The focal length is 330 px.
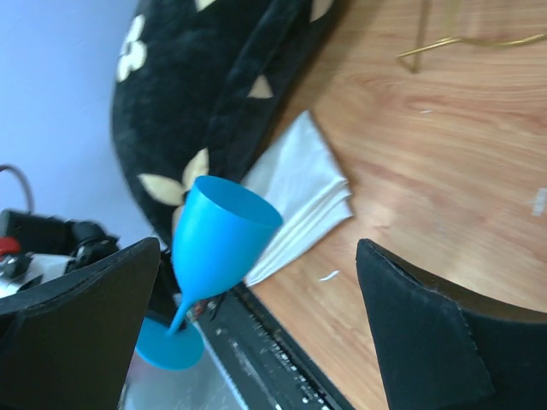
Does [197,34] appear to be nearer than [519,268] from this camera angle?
No

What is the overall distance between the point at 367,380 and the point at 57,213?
77.7cm

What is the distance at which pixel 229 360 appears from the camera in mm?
577

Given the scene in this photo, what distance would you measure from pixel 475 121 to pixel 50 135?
804 mm

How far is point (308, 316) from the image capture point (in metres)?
0.467

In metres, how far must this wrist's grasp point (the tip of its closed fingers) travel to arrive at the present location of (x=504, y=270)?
0.276

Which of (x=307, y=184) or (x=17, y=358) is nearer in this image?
(x=17, y=358)

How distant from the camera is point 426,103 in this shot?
0.395m

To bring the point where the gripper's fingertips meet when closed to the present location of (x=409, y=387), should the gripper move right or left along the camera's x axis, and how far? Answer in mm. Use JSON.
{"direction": "right", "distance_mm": 46}

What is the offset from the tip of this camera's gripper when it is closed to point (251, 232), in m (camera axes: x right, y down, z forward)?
(-0.009, 0.004, 0.111)

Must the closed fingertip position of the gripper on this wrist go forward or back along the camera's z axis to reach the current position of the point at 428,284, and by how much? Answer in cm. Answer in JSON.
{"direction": "back", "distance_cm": 5.8}

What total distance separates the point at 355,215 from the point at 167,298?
0.837 ft

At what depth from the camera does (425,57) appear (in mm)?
408

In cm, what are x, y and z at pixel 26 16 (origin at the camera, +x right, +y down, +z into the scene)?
(-47.2, -35.9, 63.5)

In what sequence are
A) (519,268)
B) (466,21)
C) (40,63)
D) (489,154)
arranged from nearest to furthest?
(519,268) < (489,154) < (466,21) < (40,63)

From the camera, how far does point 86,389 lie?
9.1 cm

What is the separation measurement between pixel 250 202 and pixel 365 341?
22.9cm

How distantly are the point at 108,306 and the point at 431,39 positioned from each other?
0.456m

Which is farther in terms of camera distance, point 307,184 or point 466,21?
point 307,184

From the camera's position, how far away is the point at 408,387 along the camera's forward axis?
9.3cm

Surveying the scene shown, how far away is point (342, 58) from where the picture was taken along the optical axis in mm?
514

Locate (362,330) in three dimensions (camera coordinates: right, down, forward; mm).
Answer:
(111, 155, 402)

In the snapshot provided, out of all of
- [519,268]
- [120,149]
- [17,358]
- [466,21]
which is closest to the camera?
[17,358]

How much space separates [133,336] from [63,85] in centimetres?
76.8

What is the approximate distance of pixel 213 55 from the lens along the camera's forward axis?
47.0cm

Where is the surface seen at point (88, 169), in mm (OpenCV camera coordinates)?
(-442, -81, 800)

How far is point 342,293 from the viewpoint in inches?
17.09
